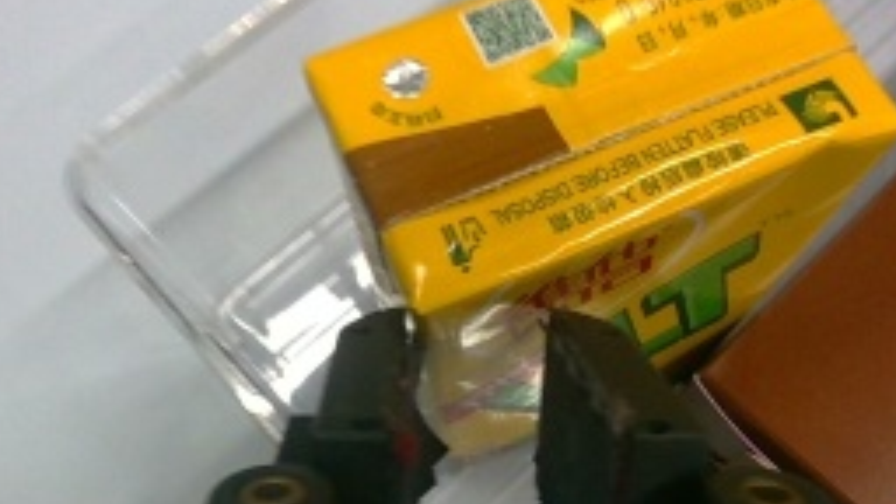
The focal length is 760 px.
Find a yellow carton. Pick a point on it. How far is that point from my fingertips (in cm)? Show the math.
Where the fingertips would meet: pixel (474, 394), depth ≈ 11.2 cm
Yellow carton: pixel (614, 131), depth ≈ 10.9 cm
Forward = object depth - fingertip depth = 10.9 - 11.2 = -0.3 cm
Right of the fingertips ≈ 2.0 cm
Down from the fingertips ≈ -3.8 cm
Total distance = sqrt(forward^2 + right^2 + down^2) = sqrt((-0.3)^2 + 2.0^2 + (-3.8)^2) = 4.3 cm
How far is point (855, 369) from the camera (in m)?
0.132
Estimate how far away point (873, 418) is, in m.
0.129
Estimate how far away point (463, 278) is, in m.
0.105
